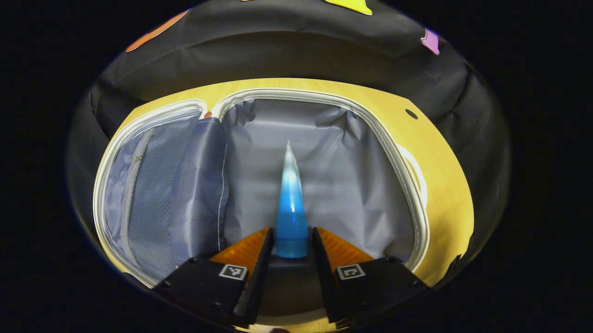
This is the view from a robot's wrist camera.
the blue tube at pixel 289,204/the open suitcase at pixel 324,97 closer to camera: blue tube
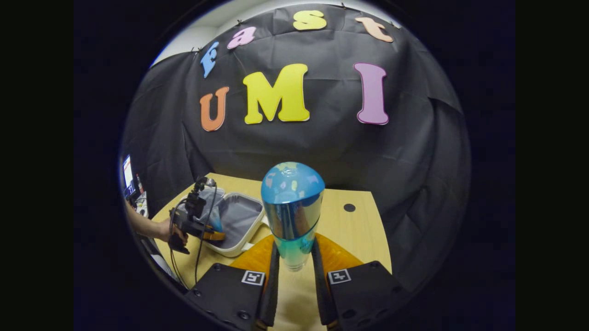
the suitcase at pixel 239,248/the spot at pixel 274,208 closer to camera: spot at pixel 274,208
